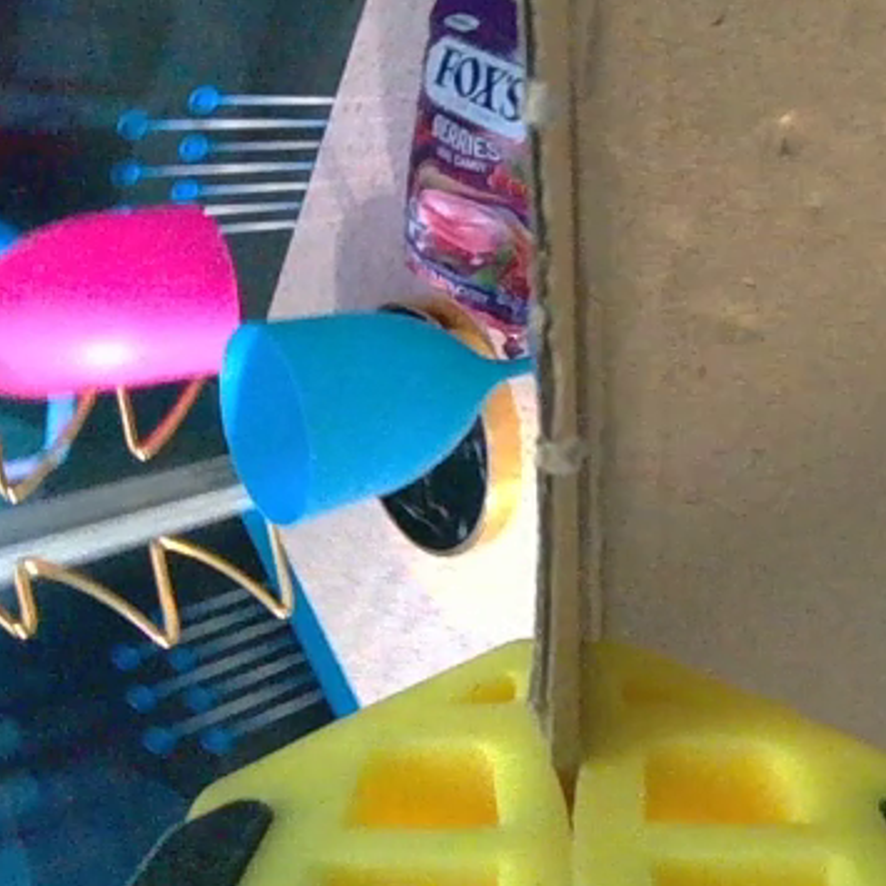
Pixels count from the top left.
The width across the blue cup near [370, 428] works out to 7.4 cm.
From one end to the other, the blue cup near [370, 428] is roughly 11.2 cm.
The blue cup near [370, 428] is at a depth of 37.3 cm.
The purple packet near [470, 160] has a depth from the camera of 47.3 cm.
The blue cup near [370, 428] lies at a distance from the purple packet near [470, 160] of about 15.9 cm.
